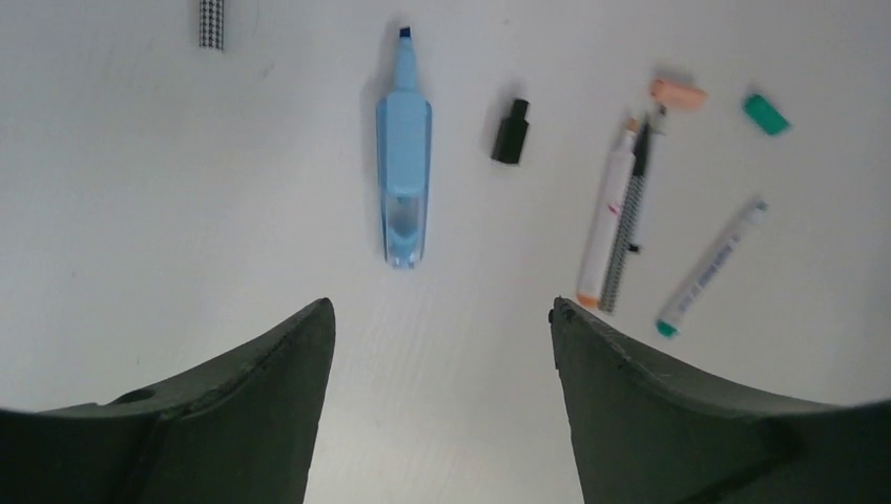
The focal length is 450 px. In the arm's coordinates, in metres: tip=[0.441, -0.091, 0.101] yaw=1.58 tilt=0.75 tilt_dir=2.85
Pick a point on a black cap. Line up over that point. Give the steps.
Black cap: pixel (515, 126)
Going straight down, the gripper lands at: (399, 260)
Error right in the picture ≈ 0.063 m
Error up in the picture ≈ 0.068 m
Picture right, in the arm's axes = (cos(yaw), sin(yaw)) = (cos(1.58), sin(1.58)) = (-0.009, 1.000)
Picture up, in the arm's axes = (-sin(yaw), cos(yaw)) = (-1.000, -0.009)
Move = error right · picture right + error up · picture up = 0.063 · (-0.009, 1.000) + 0.068 · (-1.000, -0.009) = (-0.069, 0.062) m
Target = tip + move = (0.441, -0.091) + (-0.069, 0.062) = (0.372, -0.029) m
Length of the move = √((-0.069)² + 0.062²) = 0.093 m
Already lined up (within 0.02 m)? 0.093 ≥ 0.02, so no
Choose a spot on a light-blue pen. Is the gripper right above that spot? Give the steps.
Light-blue pen: pixel (403, 109)
Going straight down, the gripper lands at: (399, 260)
Error right in the picture ≈ 0.004 m
Error up in the picture ≈ 0.075 m
Picture right, in the arm's axes = (cos(yaw), sin(yaw)) = (cos(1.58), sin(1.58)) = (-0.009, 1.000)
Picture up, in the arm's axes = (-sin(yaw), cos(yaw)) = (-1.000, -0.009)
Move = error right · picture right + error up · picture up = 0.004 · (-0.009, 1.000) + 0.075 · (-1.000, -0.009) = (-0.075, 0.003) m
Target = tip + move = (0.441, -0.091) + (-0.075, 0.003) = (0.366, -0.088) m
Length of the move = √((-0.075)² + 0.003²) = 0.075 m
Lined up (within 0.02 m)? 0.075 ≥ 0.02, so no
